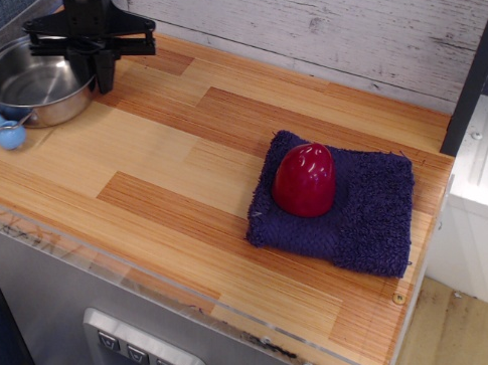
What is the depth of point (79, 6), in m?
0.451
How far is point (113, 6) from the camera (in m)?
0.493
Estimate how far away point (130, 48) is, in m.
0.493
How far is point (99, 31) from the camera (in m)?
0.470
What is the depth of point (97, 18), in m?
0.460
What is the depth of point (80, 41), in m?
0.494
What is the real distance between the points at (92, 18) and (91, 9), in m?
0.009
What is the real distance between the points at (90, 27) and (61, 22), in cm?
2.9
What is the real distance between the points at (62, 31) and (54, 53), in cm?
2.8
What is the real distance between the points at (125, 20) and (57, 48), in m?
0.060
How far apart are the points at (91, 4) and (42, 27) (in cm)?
5.2
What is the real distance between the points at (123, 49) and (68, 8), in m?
0.059
